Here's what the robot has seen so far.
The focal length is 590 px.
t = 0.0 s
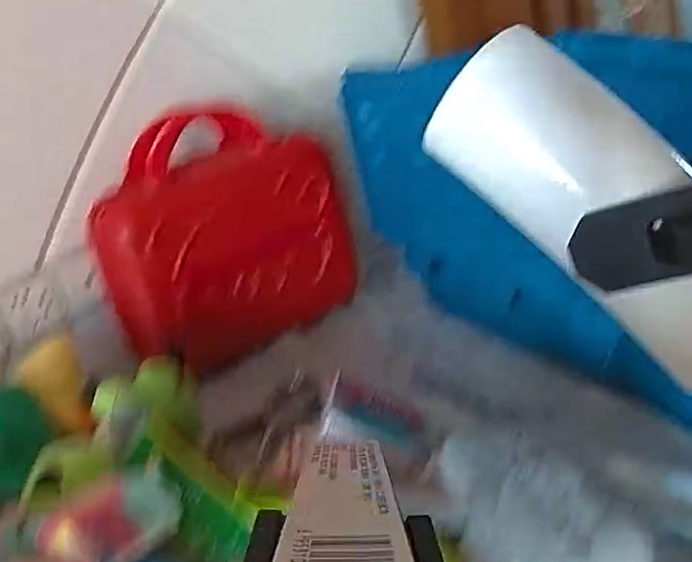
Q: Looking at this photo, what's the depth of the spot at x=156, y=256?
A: About 23.5 inches.
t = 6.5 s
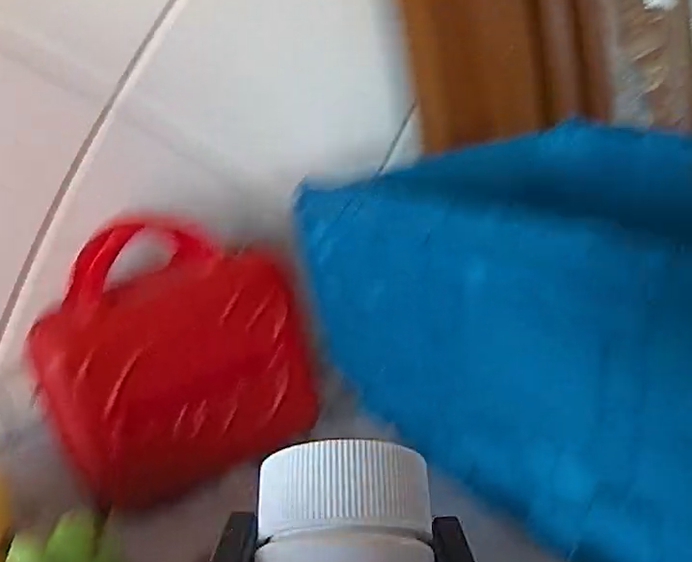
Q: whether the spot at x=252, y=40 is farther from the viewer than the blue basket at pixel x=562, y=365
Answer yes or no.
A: Yes.
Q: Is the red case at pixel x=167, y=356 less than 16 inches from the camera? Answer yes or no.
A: No.
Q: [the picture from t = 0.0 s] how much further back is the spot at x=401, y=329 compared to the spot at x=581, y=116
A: About 22.1 inches.
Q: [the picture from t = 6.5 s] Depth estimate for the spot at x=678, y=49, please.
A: About 45.6 inches.
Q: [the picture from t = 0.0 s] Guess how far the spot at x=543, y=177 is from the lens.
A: About 5.3 inches.
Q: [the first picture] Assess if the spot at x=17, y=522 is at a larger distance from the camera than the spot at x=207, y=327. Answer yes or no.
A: No.
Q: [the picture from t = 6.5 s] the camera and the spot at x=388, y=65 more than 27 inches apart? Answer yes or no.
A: Yes.
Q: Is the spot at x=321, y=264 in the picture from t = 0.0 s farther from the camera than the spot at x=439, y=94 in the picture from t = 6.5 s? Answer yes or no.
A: No.
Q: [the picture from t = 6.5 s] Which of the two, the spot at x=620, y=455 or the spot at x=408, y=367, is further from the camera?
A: The spot at x=408, y=367.
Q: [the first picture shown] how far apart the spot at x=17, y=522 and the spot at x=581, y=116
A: About 16.1 inches.
